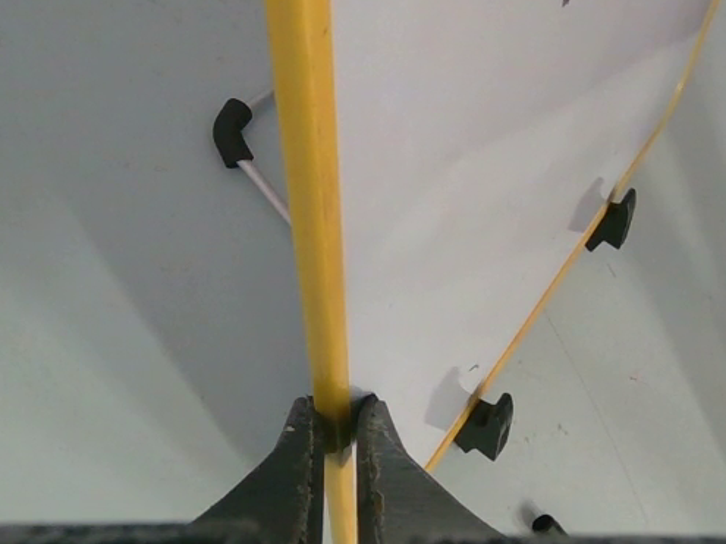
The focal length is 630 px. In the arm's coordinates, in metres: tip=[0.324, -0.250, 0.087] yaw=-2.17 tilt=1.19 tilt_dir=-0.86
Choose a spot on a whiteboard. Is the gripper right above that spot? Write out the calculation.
Whiteboard: at (506, 82)
Spot straight below the gripper: (220, 441)
Offset right in the image ≈ 0.010 m
Offset up in the image ≈ 0.066 m
Image right, in the arm's axes = (cos(yaw), sin(yaw)) = (cos(-2.17), sin(-2.17)) = (-0.564, -0.826)
Image up, in the arm's axes = (-sin(yaw), cos(yaw)) = (0.826, -0.564)
Move = offset right · image right + offset up · image up = 0.010 · (-0.564, -0.826) + 0.066 · (0.826, -0.564) = (0.049, -0.045) m
New position = tip + move = (0.324, -0.250) + (0.049, -0.045) = (0.373, -0.295) m
Length of the move = √(0.049² + (-0.045)²) = 0.067 m
Lined up (within 0.02 m)? 0.067 ≥ 0.02, so no
